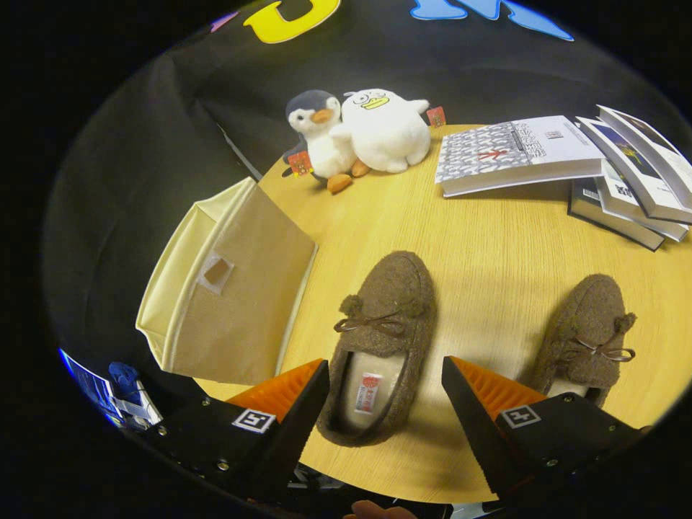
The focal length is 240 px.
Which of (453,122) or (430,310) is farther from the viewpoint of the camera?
(453,122)

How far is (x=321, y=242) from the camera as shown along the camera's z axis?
15.21 inches

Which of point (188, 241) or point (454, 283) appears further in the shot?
point (188, 241)

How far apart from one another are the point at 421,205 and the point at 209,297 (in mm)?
311

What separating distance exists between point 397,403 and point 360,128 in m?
0.425

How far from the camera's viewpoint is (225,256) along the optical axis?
0.232 m

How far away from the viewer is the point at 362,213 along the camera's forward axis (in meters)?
0.382

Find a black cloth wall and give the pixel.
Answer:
[134, 165]

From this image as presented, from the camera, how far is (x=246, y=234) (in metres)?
0.258

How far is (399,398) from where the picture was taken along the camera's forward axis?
0.503 ft

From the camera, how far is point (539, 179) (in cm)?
20.6

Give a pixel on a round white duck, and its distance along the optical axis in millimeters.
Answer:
(383, 130), 326 millimeters

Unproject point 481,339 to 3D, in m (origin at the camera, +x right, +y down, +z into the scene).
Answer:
(0.134, 0.092, 0.196)

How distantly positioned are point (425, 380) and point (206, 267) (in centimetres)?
25.7

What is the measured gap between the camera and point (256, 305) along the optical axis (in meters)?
0.269

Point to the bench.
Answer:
[495,253]

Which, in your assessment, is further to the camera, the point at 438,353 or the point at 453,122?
the point at 453,122

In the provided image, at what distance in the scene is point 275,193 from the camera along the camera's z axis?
0.587 m

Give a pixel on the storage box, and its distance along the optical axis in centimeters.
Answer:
(228, 288), 23.5 centimeters

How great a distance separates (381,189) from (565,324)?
14.19 inches

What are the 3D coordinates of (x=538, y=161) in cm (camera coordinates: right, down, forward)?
(22.1, -14.3, 19.0)
